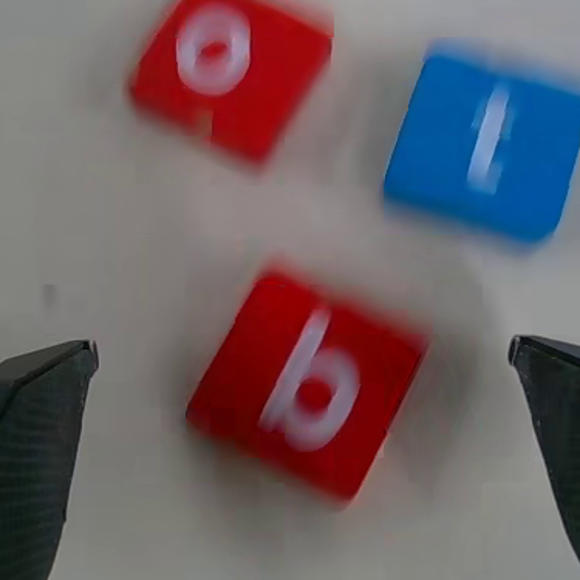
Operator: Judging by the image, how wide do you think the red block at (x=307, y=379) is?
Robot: 0.033 meters
